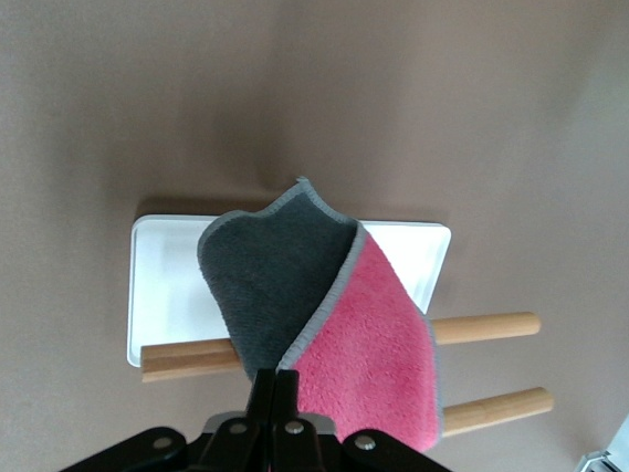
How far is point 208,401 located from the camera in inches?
13.08

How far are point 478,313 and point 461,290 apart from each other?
4.4cm

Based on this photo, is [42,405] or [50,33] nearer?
[50,33]

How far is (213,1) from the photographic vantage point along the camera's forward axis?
22.3 centimetres

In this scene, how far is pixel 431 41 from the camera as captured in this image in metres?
0.284

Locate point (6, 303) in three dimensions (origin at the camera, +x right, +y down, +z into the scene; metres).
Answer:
(-0.178, 0.039, 0.240)

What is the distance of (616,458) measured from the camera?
0.736 m

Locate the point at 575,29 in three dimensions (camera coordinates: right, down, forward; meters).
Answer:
(0.200, -0.159, 0.330)

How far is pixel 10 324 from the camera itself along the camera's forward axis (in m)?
0.246

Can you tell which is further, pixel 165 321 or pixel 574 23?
pixel 574 23

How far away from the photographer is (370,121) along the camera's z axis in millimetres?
290

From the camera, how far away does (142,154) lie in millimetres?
239

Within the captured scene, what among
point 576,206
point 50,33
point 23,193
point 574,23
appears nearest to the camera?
point 50,33

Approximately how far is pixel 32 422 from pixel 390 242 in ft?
0.916

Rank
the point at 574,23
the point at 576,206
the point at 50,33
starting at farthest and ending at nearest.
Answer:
the point at 576,206 > the point at 574,23 > the point at 50,33

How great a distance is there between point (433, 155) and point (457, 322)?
0.134 metres

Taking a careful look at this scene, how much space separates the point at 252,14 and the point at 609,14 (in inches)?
11.42

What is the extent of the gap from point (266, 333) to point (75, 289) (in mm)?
141

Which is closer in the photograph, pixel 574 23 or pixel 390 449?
pixel 390 449

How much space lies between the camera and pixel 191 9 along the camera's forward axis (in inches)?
8.65

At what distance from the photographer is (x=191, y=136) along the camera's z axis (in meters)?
0.246

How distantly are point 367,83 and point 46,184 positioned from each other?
19.9 cm

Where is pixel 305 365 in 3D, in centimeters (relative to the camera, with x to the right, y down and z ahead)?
(-0.4, 5.3, 17.7)
